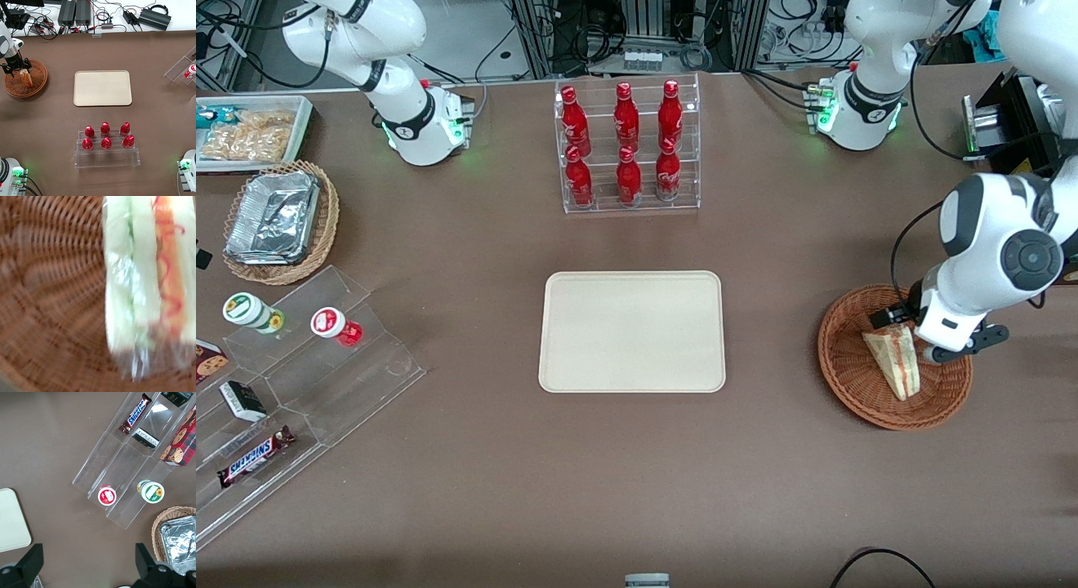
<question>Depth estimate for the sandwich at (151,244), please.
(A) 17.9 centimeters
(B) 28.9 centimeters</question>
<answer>A</answer>
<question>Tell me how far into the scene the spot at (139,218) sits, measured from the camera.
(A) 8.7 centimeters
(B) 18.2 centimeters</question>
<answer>B</answer>
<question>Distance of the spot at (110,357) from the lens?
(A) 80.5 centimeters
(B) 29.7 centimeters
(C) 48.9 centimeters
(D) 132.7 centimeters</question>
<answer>B</answer>
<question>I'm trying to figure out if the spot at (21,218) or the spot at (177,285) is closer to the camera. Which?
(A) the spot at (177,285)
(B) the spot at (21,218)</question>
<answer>A</answer>
